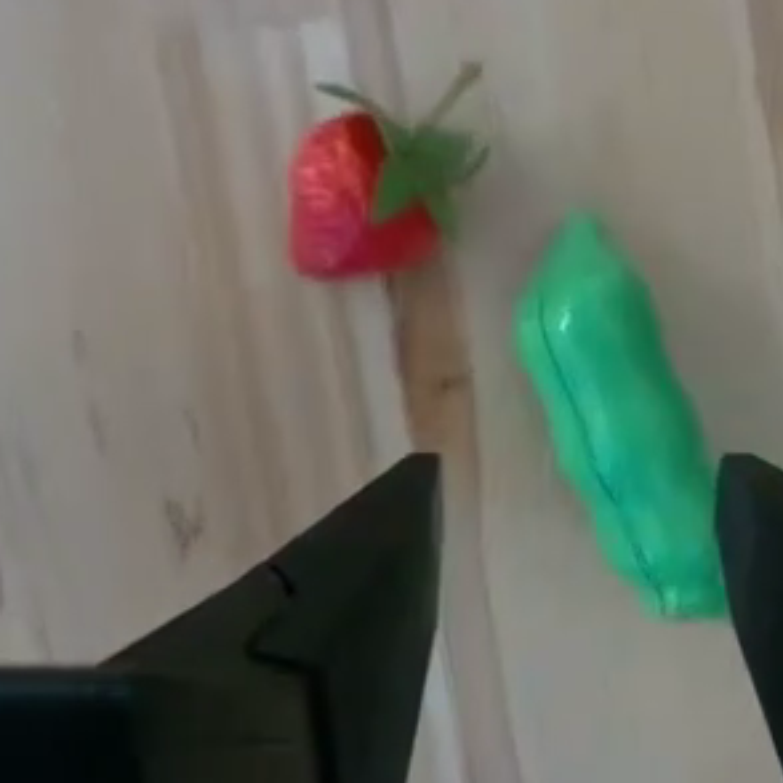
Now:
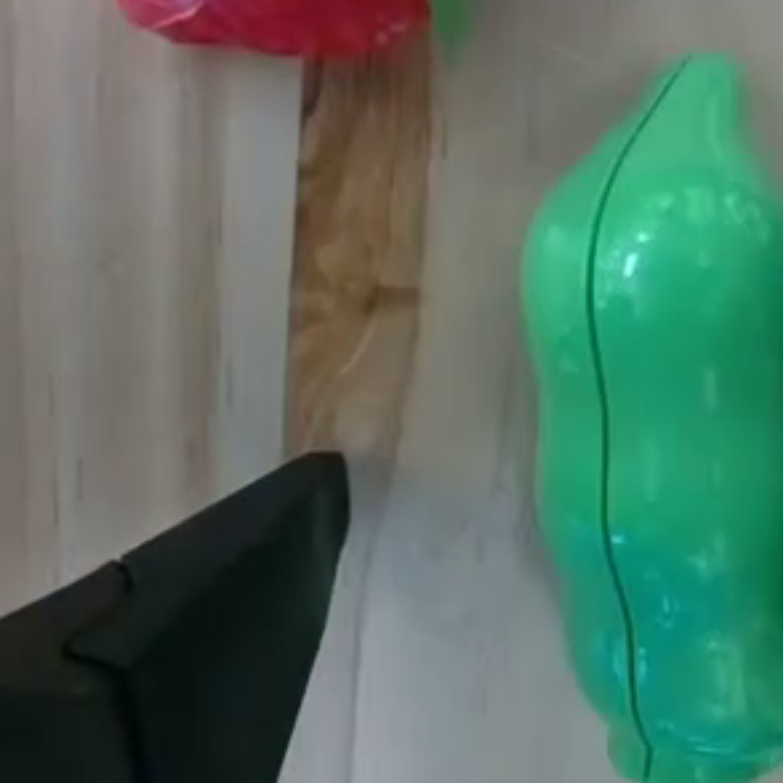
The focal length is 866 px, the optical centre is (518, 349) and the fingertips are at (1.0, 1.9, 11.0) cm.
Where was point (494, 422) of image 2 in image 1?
[527, 437]
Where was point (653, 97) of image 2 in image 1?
[556, 239]
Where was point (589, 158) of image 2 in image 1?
[532, 280]
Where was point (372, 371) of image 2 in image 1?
[453, 423]
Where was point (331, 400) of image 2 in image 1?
[435, 444]
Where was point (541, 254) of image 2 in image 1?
[522, 337]
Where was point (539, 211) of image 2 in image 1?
[515, 317]
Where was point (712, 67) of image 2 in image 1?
[582, 223]
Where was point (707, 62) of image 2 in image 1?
[579, 214]
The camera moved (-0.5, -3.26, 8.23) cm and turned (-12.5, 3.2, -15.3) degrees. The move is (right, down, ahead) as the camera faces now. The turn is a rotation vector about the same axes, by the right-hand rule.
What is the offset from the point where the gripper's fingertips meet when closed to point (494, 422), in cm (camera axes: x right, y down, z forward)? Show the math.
Match in image 1: (527, 437)
Lens distortion: small
Corrected for the turn = (527, 437) rotated by (12.5, -3.2, 15.3) degrees = (481, 242)
Parallax in y = 242 - 422 = -180 px
Pixels from centre = 242 - 349 = -107 px
Depth = (focal length * move down - pixels from centre * move ahead) / parallax = (866 * (-3.26) - (-107) * 8.23) / (-180) = (-2823.16 - (-880.61)) / (-180) = -1942.55 / (-180) = 10.8 cm
Right of the camera = (x - centre x) * depth / focal length = (494 - 518) * 10.8 / 866 = -0.3 cm
Down from the camera = (y - centre y) * depth / focal length = (422 - 349) * 10.8 / 866 = 0.9 cm
Offset = (right, down, depth) - fingertips = (-0.3, 0.9, 10.8) - (1.0, 1.9, 11.0) = (-1.3, -1.0, -0.2) cm
Between the fingers? maybe
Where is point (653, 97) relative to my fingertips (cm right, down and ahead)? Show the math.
Match in image 1: (556, 239)
Lens distortion: small
Corrected for the turn = (556, 239) rotated by (12.5, -3.2, 15.3) degrees = (564, 49)
Parallax in x = 564 - 653 = -89 px
Pixels from centre = 564 - 518 = 46 px
Depth = (focal length * move right - pixels from centre * move ahead) / parallax = (866 * (-0.5) - 46 * 8.23) / (-89) = (-433 - 378.58) / (-89) = -811.58 / (-89) = 9.1 cm
Right of the camera = (x - centre x) * depth / focal length = (653 - 518) * 9.1 / 866 = 1.4 cm
Down from the camera = (y - centre y) * depth / focal length = (97 - 349) * 9.1 / 866 = -2.6 cm
Offset = (right, down, depth) - fingertips = (1.4, -2.6, 9.1) - (1.0, 1.9, 11.0) = (0.4, -4.5, -1.9) cm
Between the fingers? no
